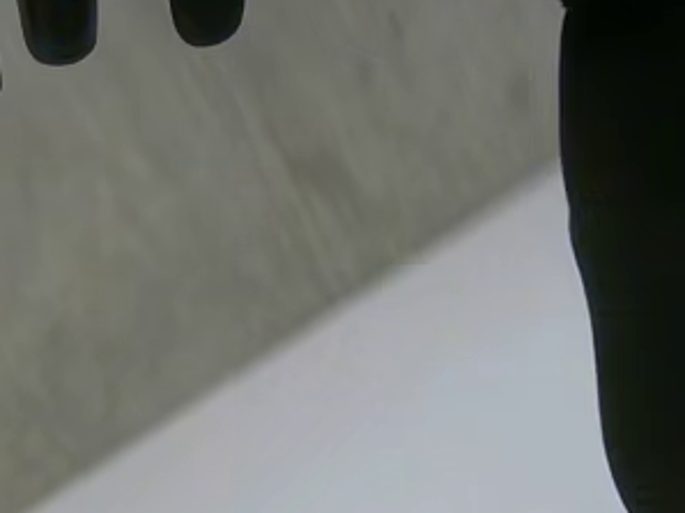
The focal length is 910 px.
Relative to the camera, the spot at pixel [233, 198] sits at a depth of 68.8 cm.
From the viewpoint of this photo, the spot at pixel [437, 265] is 72.9 cm away.
Measured from the camera, the spot at pixel [341, 175] is 72.3 cm away.
Of the spot at pixel [472, 472] and the spot at pixel [299, 360], the one sitting further away is the spot at pixel [299, 360].
